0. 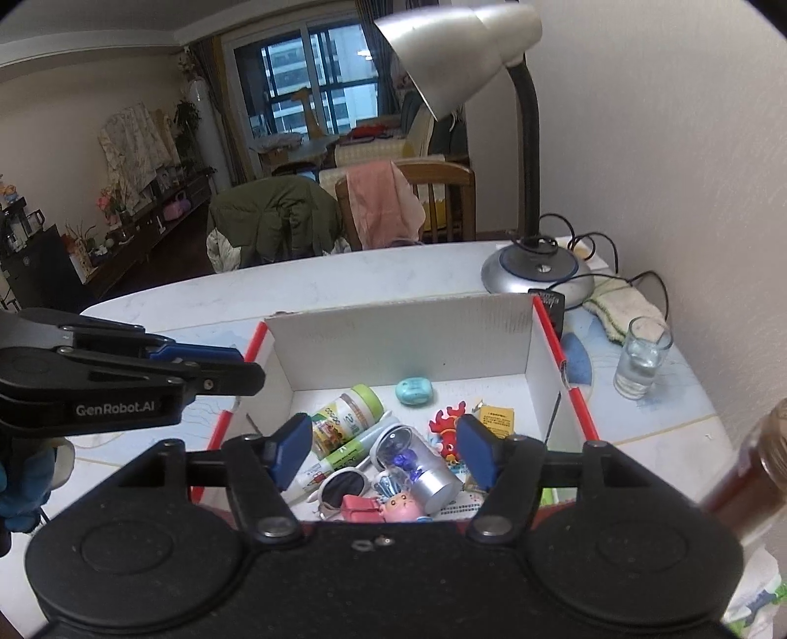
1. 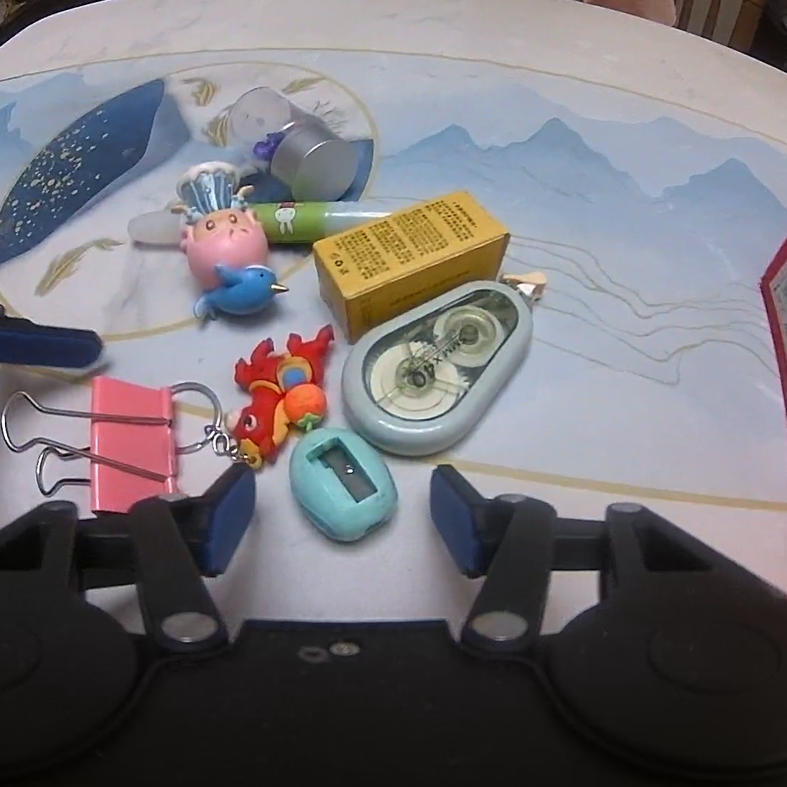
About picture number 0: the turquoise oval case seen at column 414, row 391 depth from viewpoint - 15 inches
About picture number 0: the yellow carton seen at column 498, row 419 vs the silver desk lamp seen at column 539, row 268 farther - the silver desk lamp
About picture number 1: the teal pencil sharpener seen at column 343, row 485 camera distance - 7 inches
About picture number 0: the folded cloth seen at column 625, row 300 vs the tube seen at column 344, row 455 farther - the folded cloth
